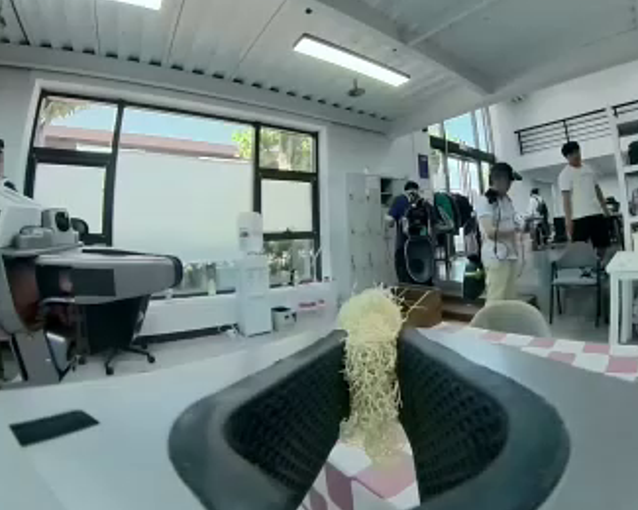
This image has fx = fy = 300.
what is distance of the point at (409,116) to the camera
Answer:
4.05 m
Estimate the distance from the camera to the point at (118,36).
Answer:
2.14 m
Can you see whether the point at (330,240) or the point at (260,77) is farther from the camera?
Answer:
The point at (330,240)
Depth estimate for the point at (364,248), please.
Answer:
3.92 m
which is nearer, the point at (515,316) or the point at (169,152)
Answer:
The point at (515,316)
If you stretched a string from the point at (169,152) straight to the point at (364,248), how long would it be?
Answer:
2.71 m
